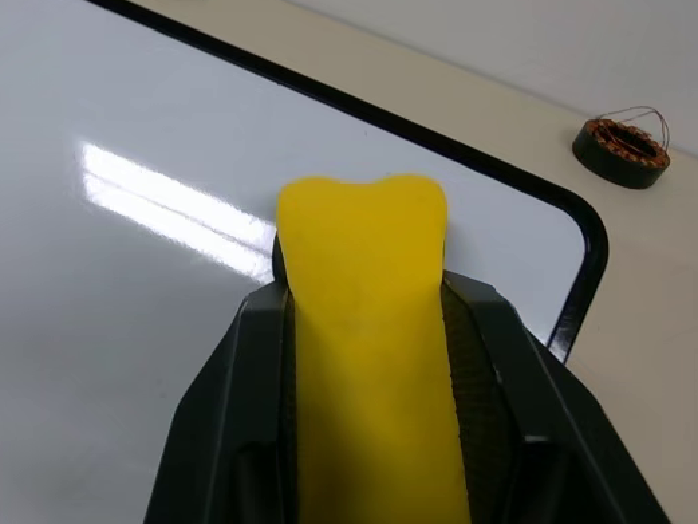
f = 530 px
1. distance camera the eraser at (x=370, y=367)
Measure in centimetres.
9.2cm
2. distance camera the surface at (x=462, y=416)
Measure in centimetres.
8.6cm
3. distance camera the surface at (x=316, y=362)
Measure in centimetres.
9.1cm
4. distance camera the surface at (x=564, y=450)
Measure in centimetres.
6.5cm
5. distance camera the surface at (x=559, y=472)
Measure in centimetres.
6.6cm
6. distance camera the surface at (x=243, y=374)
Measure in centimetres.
7.0cm
